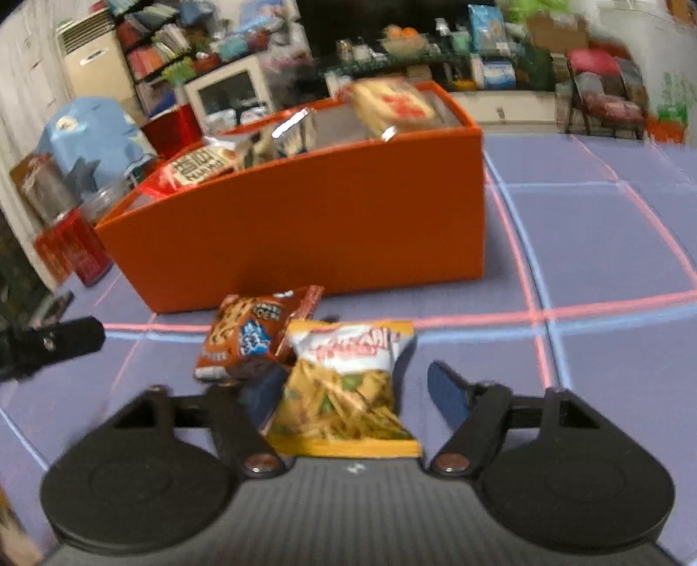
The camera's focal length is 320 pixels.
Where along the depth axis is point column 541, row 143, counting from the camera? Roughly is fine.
35 centimetres
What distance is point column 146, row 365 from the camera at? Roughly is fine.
22 centimetres
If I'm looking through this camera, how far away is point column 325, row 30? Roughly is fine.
129 centimetres
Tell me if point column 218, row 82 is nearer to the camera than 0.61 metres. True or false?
false
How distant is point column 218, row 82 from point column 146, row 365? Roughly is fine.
176 centimetres
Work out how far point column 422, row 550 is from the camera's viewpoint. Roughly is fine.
4 centimetres
